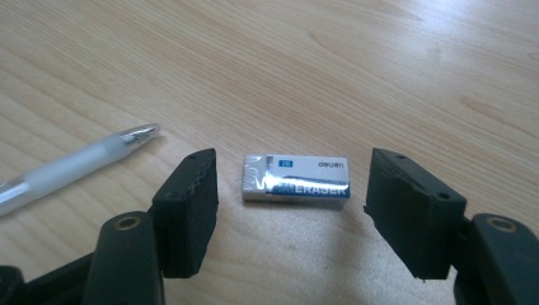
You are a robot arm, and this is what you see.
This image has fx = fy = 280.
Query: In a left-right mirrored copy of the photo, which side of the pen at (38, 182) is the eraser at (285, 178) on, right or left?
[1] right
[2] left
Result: 2
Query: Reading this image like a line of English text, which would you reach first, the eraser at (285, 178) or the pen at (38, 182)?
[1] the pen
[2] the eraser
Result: 1
